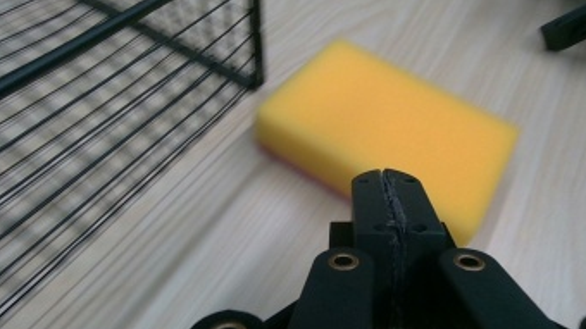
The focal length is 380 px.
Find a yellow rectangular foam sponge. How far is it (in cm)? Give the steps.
Location: (355, 117)
Edges: (282, 86), (493, 191)
Size in the image = √((493 - 282)² + (191 - 86)²) = 236 px
True size ≈ 10.6 cm
Distance from the camera = focal length × true size / size in the image = 380 × 10.6 / 236 = 17.1 cm
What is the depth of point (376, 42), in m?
0.252
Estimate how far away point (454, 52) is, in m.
0.257
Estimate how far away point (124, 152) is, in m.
0.177
